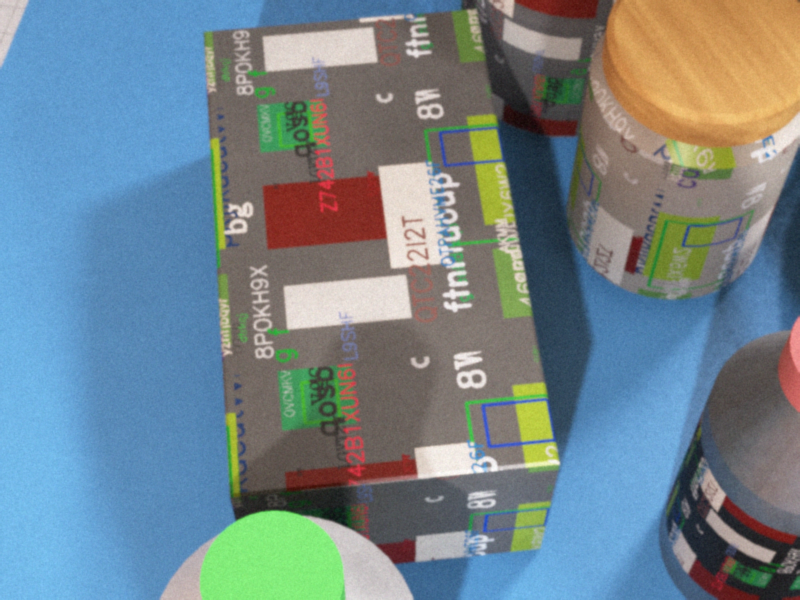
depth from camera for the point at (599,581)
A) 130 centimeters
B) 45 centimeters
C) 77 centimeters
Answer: B
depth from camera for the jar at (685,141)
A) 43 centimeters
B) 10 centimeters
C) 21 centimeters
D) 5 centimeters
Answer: A
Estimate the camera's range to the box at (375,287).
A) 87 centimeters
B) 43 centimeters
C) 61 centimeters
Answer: B
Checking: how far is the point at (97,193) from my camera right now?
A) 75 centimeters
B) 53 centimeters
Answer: B
